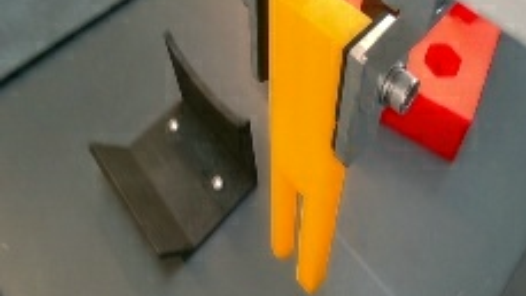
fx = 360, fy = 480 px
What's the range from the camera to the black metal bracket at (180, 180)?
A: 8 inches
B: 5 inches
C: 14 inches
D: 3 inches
C
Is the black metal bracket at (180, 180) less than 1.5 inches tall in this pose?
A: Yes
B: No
B
